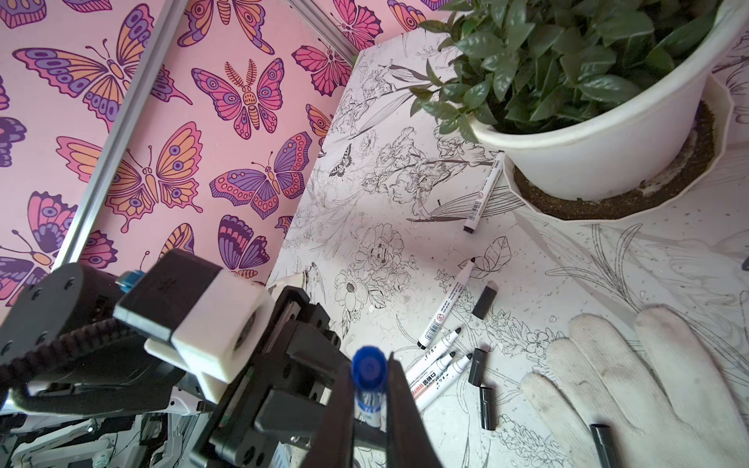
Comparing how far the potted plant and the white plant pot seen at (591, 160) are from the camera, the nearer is the potted plant.
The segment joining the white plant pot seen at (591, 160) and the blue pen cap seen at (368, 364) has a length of 21.7 centimeters.
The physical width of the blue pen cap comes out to 1.1 centimeters.
